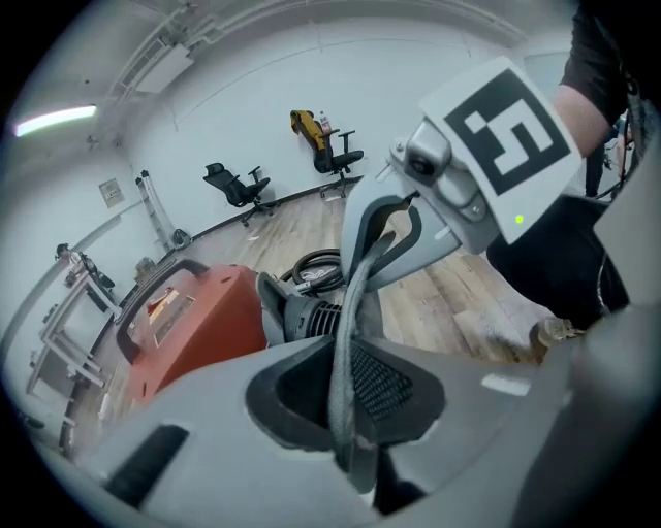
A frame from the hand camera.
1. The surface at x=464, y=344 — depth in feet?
1.2 ft
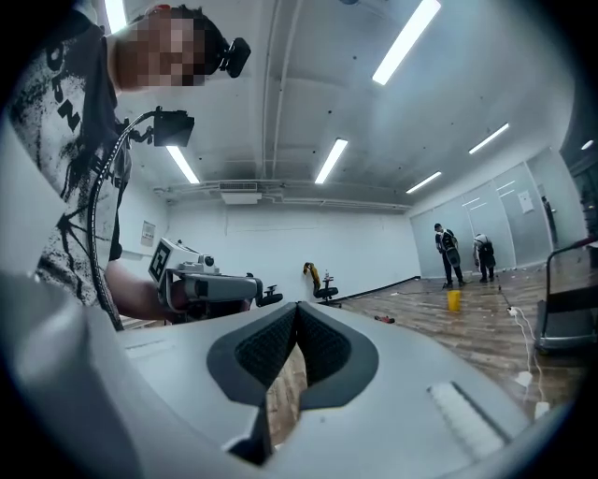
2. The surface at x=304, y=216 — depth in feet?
13.6 ft
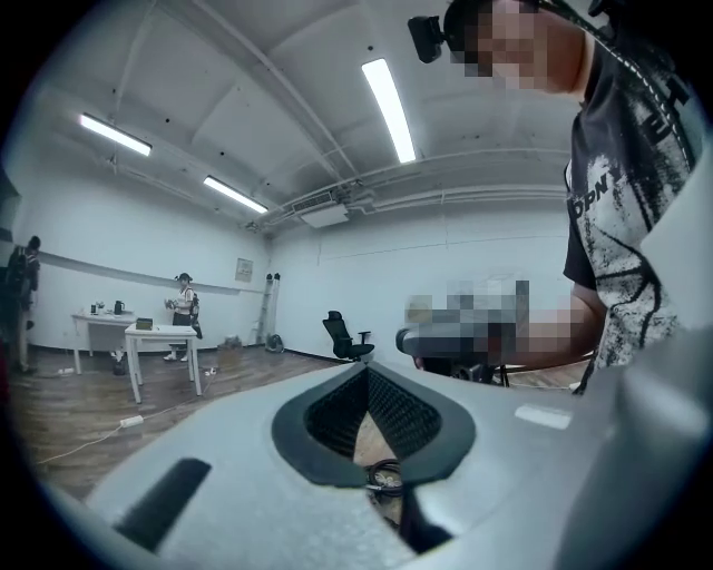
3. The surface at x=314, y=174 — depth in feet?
9.1 ft
